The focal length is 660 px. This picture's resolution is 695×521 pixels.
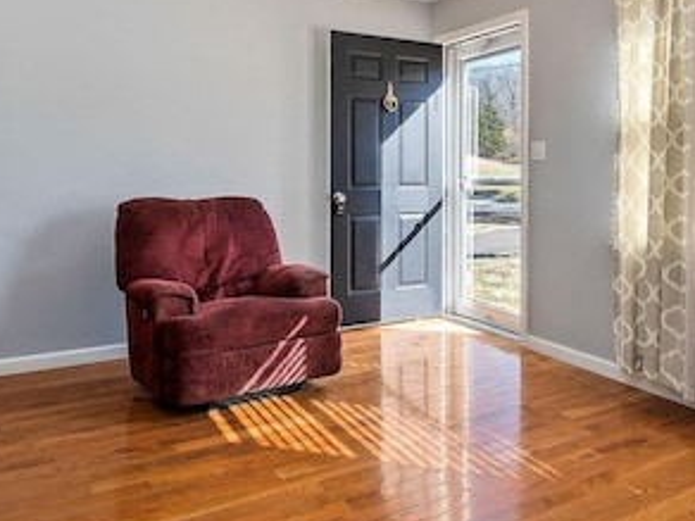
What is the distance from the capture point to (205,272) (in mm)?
3788

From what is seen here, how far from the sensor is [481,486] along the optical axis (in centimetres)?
243

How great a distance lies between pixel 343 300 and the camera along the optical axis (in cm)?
465

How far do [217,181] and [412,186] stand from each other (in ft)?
4.58

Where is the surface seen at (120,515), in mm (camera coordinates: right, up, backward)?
(-719, -803, -2375)

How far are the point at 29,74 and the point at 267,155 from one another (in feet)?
4.64

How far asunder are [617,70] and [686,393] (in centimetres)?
164

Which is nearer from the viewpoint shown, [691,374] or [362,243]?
[691,374]

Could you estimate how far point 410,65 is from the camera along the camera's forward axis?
15.1 feet

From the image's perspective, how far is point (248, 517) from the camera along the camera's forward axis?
2326 millimetres

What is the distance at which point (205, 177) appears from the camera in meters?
4.21

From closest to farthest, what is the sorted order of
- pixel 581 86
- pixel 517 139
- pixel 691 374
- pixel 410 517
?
1. pixel 410 517
2. pixel 691 374
3. pixel 581 86
4. pixel 517 139

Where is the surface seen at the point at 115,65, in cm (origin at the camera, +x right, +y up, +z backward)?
(-133, 115, -387)

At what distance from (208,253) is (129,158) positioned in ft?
2.57

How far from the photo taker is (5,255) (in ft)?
12.5

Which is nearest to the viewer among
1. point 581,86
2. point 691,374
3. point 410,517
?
point 410,517

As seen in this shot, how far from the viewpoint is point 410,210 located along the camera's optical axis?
4.79 meters

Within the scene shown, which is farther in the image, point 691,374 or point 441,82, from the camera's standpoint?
point 441,82

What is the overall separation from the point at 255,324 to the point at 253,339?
0.07 m

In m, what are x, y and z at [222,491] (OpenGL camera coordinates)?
(-0.42, -0.78, -2.50)

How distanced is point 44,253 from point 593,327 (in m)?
3.09

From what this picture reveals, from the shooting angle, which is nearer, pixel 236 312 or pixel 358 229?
pixel 236 312

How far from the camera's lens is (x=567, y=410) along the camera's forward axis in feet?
10.2
